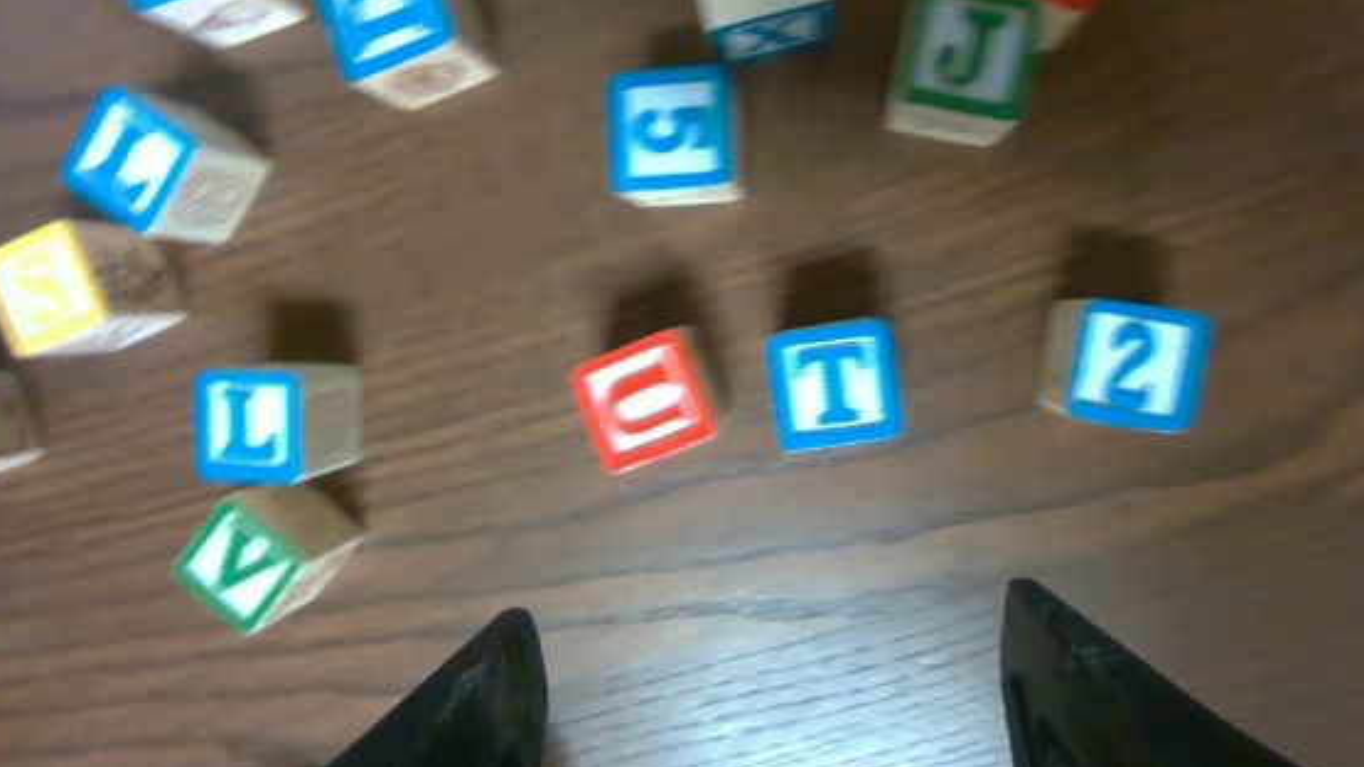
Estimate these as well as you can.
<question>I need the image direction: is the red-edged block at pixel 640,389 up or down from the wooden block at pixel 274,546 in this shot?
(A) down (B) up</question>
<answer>B</answer>
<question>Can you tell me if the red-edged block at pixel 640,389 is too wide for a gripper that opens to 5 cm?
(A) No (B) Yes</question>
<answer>A</answer>
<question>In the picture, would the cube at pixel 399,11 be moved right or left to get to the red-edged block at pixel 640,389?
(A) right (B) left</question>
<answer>A</answer>
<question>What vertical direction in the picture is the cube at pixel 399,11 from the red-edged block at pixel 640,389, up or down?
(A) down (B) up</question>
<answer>B</answer>
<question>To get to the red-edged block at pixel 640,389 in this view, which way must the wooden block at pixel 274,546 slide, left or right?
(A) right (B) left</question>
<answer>A</answer>
